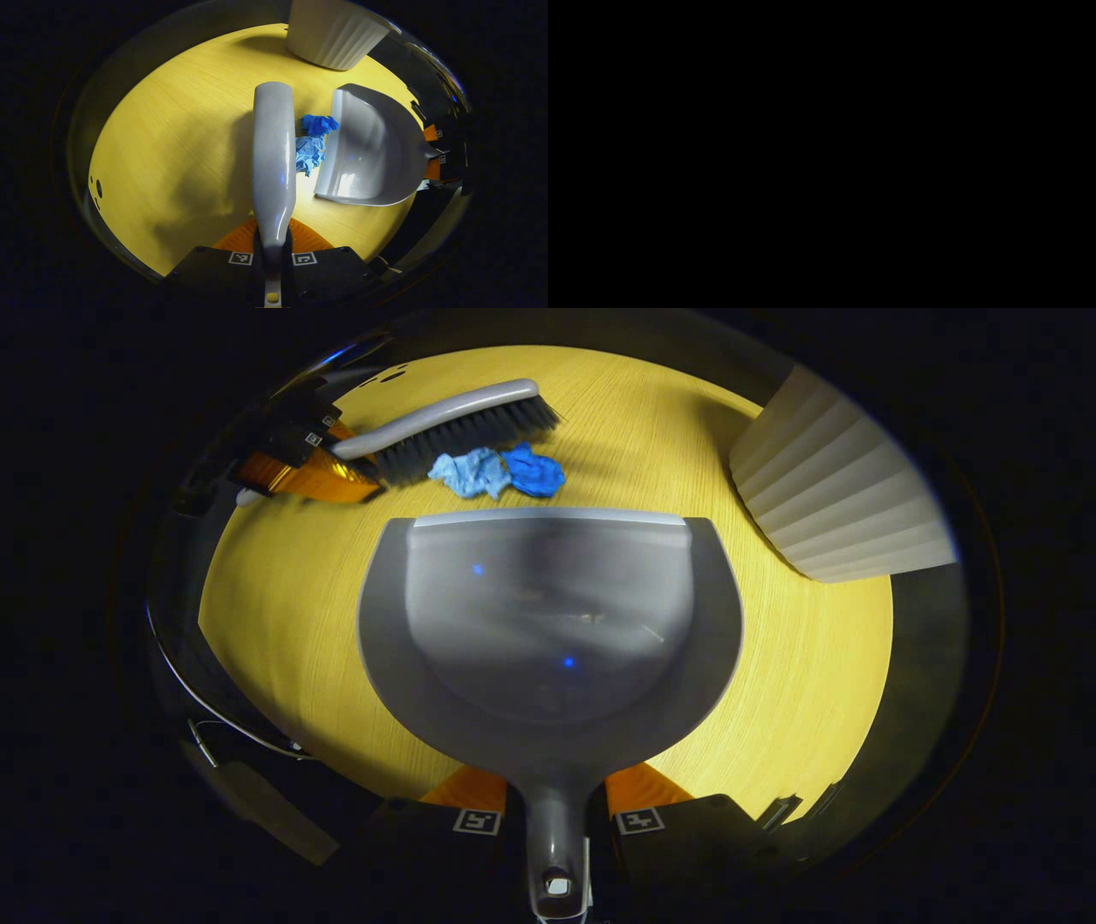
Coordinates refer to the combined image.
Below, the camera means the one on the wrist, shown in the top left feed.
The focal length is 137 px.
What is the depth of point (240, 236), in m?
0.089
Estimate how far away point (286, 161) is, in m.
0.093
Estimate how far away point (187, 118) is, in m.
0.164
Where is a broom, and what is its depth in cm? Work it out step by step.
Pixel: (274, 159)
Endpoints: (252, 194), (296, 194)
Span in pixels = 296 - 252 = 44 px
Actual span ≈ 3.0 cm
Depth = focal length × actual span / span in pixels = 137 × 3.0 / 44 = 9.3 cm
